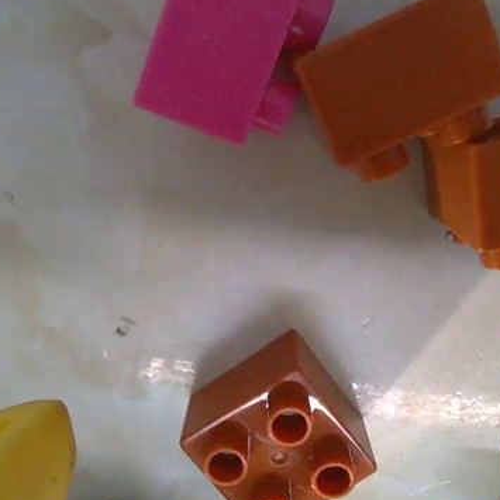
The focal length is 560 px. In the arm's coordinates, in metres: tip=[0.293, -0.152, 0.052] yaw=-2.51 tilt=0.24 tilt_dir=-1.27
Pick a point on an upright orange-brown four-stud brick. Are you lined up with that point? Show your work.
Upright orange-brown four-stud brick: at (279, 444)
Where the gripper would land: (279, 370)
Gap right in the image ≈ -0.001 m
Gap up in the image ≈ -0.013 m
Image right, in the arm's axes = (cos(yaw), sin(yaw)) = (cos(-2.51), sin(-2.51)) = (-0.807, -0.590)
Image up, in the arm's axes = (-sin(yaw), cos(yaw)) = (0.590, -0.807)
Move = gap right × image right + gap up × image up = -0.001 × (-0.807, -0.590) + (-0.013) × (0.590, -0.807) = (-0.007, 0.011) m
Goal = tip + move = (0.293, -0.152) + (-0.007, 0.011) = (0.286, -0.141) m
Distance to move = √((-0.007)² + 0.011²) = 0.013 m
Lined up (within 0.02 m)? 0.013 < 0.02, so yes
